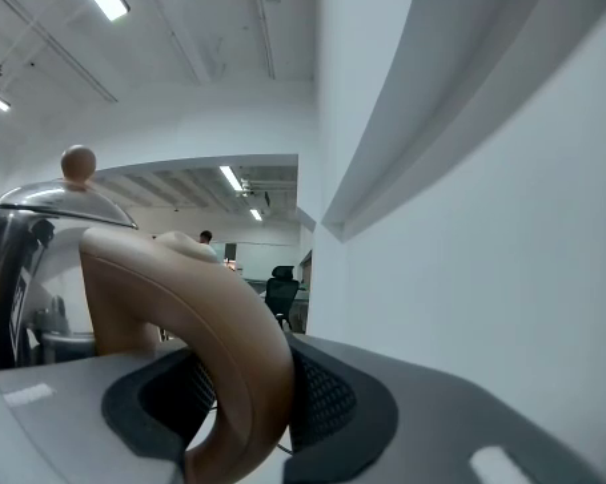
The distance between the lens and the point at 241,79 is 1.7 m.
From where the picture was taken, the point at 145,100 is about 1.7 m away.
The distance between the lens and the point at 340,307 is 1.3 m.
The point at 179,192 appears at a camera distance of 4.3 m.
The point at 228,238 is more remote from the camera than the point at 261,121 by 3.4 m.
